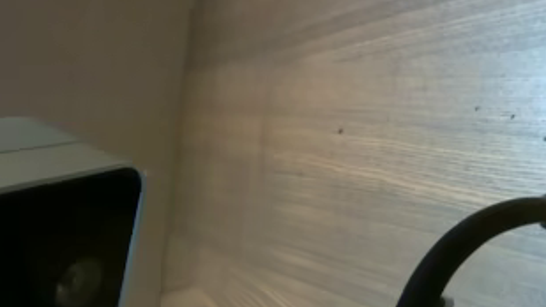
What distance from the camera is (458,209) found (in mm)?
356

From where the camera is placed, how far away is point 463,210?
1.151 feet

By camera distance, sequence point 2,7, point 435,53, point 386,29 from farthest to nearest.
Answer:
point 2,7, point 386,29, point 435,53

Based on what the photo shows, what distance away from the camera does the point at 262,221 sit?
0.59 metres

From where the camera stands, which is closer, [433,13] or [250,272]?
[433,13]

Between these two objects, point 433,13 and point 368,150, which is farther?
point 368,150

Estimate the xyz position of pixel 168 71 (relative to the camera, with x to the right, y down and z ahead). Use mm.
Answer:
(-134, -108, 827)

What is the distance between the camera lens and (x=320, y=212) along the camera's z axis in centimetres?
49.9

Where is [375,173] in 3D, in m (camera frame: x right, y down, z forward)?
(0.079, 0.016, 0.437)

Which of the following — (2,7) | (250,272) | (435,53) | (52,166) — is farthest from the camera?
(2,7)

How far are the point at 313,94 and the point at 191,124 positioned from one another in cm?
30.1

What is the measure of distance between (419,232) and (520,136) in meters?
0.10

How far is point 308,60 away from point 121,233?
1.468 feet

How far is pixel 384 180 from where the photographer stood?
42.7 cm

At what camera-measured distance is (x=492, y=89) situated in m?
0.34

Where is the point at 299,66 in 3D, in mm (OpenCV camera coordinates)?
(28, -82, 560)

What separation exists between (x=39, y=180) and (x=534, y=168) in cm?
28.1

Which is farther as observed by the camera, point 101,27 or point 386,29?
point 101,27

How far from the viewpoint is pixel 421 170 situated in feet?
1.28

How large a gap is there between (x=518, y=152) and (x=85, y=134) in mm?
601

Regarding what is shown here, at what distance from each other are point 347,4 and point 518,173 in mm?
242

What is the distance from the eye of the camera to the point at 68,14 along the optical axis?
77.1cm

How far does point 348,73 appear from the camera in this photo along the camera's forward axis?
48.5 cm
